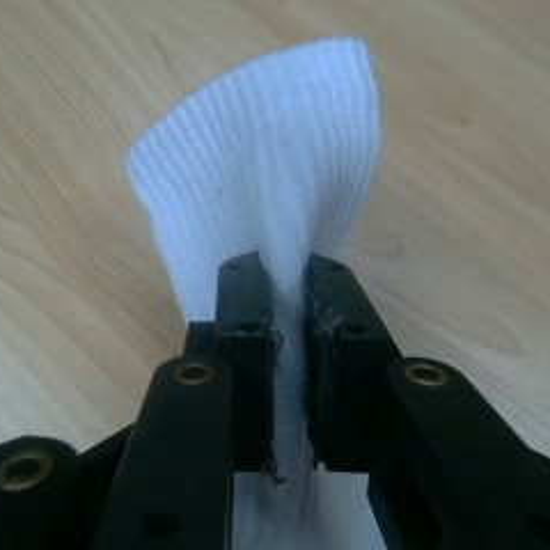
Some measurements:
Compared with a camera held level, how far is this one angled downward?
69°
